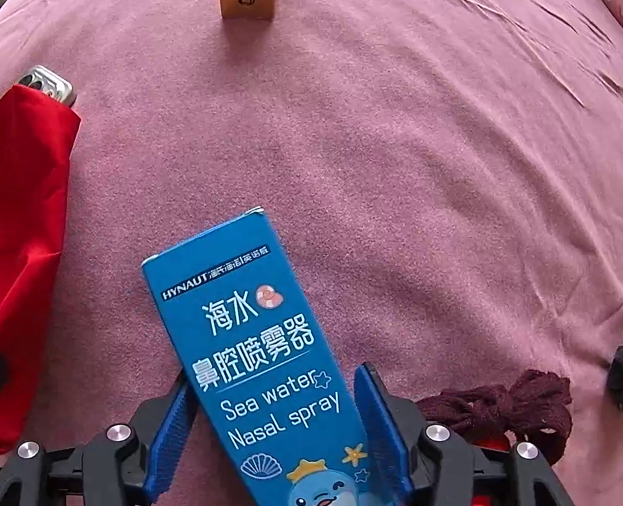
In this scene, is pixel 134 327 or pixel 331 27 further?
pixel 331 27

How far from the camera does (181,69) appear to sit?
0.164m

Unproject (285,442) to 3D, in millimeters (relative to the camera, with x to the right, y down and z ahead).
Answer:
(-7, 60, 90)

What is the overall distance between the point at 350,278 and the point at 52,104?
0.170 meters

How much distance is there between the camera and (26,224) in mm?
115

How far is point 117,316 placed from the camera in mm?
135

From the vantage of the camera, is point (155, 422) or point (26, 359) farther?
point (26, 359)

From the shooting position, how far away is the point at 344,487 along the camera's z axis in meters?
0.088

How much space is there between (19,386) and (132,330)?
0.065m

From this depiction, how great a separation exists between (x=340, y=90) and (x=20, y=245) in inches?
7.67

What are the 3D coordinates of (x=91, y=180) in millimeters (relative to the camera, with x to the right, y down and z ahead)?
(-119, -43, 146)

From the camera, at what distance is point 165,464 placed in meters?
0.066

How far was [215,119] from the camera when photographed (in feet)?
0.521

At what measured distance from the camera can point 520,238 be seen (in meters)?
0.172

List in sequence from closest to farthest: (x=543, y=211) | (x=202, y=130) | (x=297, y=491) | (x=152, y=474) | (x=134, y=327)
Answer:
(x=152, y=474) → (x=297, y=491) → (x=134, y=327) → (x=202, y=130) → (x=543, y=211)

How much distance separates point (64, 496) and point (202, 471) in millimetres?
88

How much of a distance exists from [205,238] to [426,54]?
0.665 ft

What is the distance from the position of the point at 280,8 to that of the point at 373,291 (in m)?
0.201

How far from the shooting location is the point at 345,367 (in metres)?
0.145

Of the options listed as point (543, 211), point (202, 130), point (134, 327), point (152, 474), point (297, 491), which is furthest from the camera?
point (543, 211)

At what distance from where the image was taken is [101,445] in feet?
0.189

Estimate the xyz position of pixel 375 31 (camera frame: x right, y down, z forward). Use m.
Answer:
(0.049, -0.157, 0.188)
